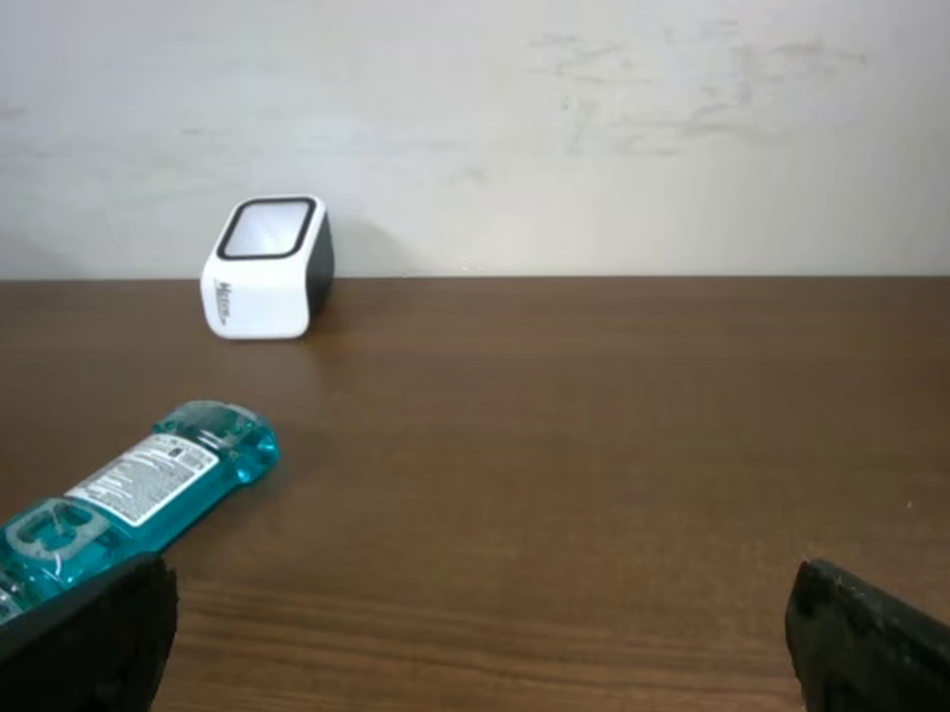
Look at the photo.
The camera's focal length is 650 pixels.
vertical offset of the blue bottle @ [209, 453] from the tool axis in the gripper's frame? 12.6 cm down
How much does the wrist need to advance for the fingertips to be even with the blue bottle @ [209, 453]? 22.8 cm
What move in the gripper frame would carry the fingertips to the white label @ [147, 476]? 17.4 cm left, 12.6 cm down, 20.5 cm forward
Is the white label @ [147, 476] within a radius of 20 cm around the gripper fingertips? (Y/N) N
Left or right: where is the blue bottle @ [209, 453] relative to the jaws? left
